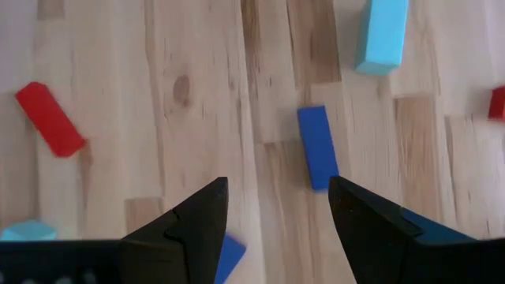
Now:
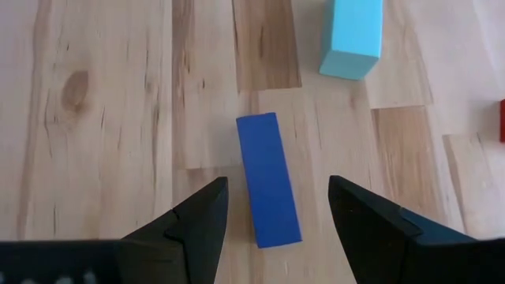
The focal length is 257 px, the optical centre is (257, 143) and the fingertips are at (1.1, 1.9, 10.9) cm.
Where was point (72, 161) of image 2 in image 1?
[187, 140]
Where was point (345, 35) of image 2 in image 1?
[376, 42]
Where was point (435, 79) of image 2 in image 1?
[444, 72]
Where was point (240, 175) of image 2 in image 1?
[300, 147]
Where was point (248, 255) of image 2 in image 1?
[306, 197]
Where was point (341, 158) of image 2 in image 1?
[369, 134]
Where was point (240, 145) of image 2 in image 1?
[299, 127]
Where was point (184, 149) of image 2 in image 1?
[260, 129]
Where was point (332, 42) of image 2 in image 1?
[367, 50]
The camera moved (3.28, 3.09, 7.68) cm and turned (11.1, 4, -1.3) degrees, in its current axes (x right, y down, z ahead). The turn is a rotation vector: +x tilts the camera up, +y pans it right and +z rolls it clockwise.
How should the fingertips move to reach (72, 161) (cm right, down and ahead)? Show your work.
In image 1: (187, 140)
Lens distortion: small
Corrected for the turn = (187, 140) rotated by (-11.1, -4, 1.3) degrees = (165, 189)
Shift in x = 165 - 72 = 93 px
Pixels from centre = 165 - 257 = -92 px
Depth = (focal length * move right - pixels from centre * move ahead) / shift = (257 * 3.28 - (-92) * 7.68) / 93 = (842.96 - (-706.56)) / 93 = 1549.52 / 93 = 16.7 cm
Right of the camera: about -12.2 cm
Down from the camera: about 1.2 cm
Offset = (right, down, depth) - fingertips = (-12.2, 1.2, 16.7) - (1.1, 1.9, 10.9) = (-13.3, -0.7, 5.8) cm
Between the fingers? no
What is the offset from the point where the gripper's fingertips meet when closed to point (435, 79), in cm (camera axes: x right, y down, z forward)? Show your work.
In image 1: (444, 72)
Lens distortion: small
Corrected for the turn = (444, 72) rotated by (-11.1, -4, 1.3) degrees = (414, 129)
Shift in y = 129 - 79 = 50 px
Pixels from centre = 129 - 143 = -14 px
Depth = (focal length * move down - pixels from centre * move ahead) / shift = (257 * 3.09 - (-14) * 7.68) / 50 = (794.13 - (-107.52)) / 50 = 901.65 / 50 = 18.0 cm
Right of the camera = (x - centre x) * depth / focal length = (435 - 257) * 18.0 / 257 = 12.5 cm
Down from the camera = (y - centre y) * depth / focal length = (79 - 143) * 18.0 / 257 = -4.5 cm
Offset = (right, down, depth) - fingertips = (12.5, -4.5, 18.0) - (1.1, 1.9, 10.9) = (11.4, -6.4, 7.1) cm
Between the fingers? no
